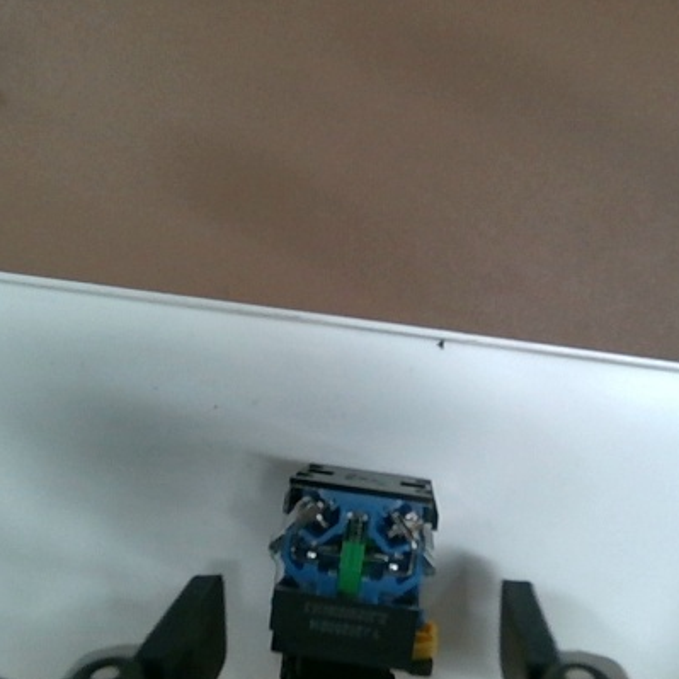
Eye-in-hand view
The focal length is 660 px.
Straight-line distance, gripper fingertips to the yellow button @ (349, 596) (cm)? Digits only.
2.4
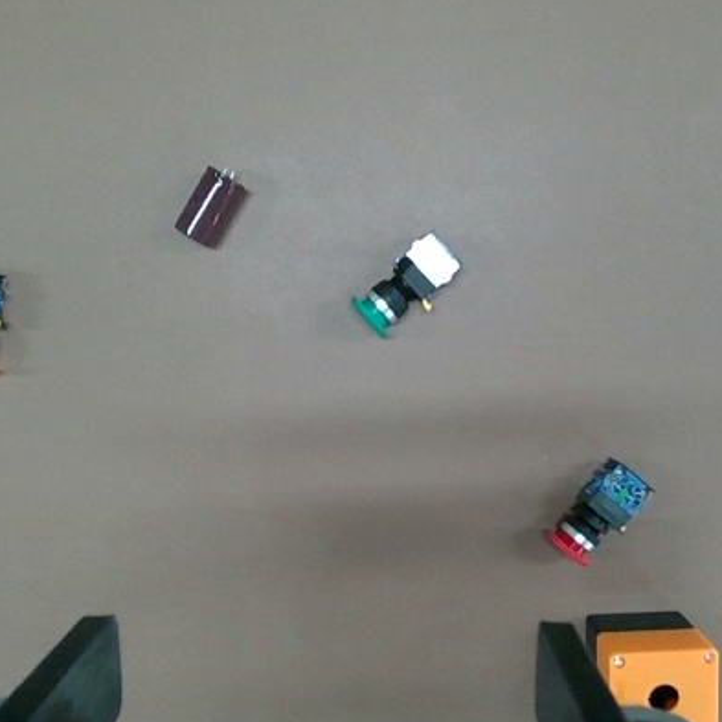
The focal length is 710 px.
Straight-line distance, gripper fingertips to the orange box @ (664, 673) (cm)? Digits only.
42.2
